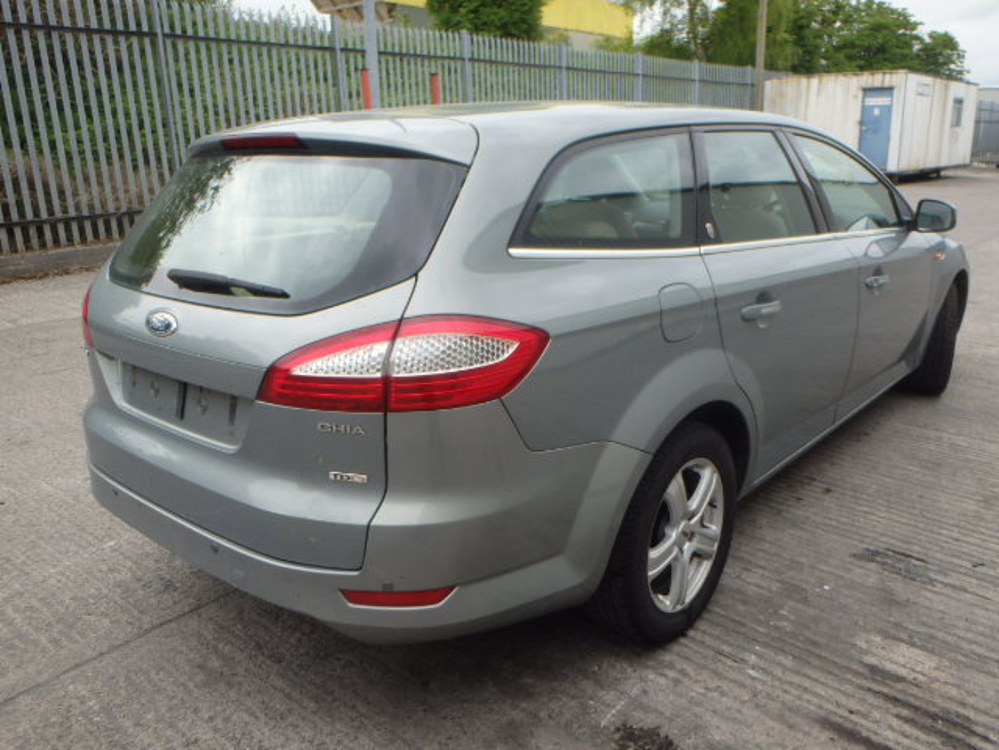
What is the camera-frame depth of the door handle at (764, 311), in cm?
236.2
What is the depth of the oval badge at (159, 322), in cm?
194.8
